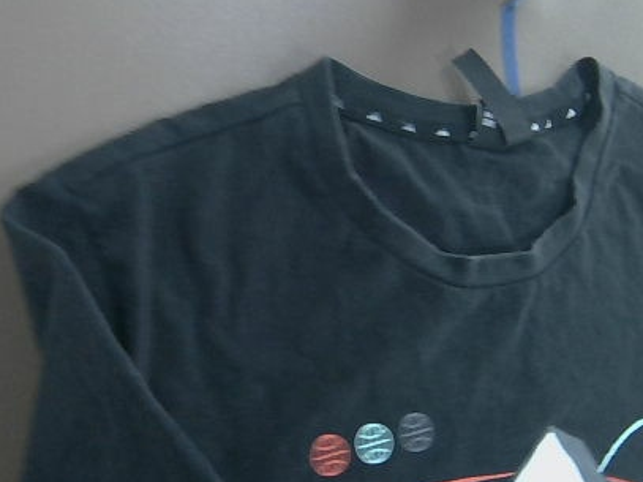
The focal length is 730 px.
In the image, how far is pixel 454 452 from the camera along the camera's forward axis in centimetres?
34.8

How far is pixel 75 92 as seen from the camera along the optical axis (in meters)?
0.302

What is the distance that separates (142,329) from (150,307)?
0.035ft

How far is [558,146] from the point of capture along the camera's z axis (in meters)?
0.430

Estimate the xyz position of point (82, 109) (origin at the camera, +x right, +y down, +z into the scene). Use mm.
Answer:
(-99, -55, 302)

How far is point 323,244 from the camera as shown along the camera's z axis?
0.339m

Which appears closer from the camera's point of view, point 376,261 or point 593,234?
point 376,261

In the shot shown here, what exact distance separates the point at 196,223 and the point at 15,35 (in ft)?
0.346

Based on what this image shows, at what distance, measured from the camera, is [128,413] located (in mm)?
239

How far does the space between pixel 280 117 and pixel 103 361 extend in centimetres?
14.4

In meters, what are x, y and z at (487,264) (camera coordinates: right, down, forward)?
(0.083, 0.012, 0.379)

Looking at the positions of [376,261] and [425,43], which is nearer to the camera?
[376,261]

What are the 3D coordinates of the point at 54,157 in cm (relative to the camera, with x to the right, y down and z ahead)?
(-10.8, -3.4, 29.2)

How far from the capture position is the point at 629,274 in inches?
17.08

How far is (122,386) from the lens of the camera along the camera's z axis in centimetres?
24.2

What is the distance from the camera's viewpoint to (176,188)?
0.310 m

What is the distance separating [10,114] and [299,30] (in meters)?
0.146

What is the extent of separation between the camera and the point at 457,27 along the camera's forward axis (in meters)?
0.414

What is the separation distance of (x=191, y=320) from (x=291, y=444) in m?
0.068

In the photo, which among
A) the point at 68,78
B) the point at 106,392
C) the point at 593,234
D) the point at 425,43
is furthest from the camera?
the point at 593,234

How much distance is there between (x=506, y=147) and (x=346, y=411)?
176 millimetres

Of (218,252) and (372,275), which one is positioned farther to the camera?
(372,275)

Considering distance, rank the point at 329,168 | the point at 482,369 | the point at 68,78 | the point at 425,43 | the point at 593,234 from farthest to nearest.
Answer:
1. the point at 593,234
2. the point at 425,43
3. the point at 482,369
4. the point at 329,168
5. the point at 68,78
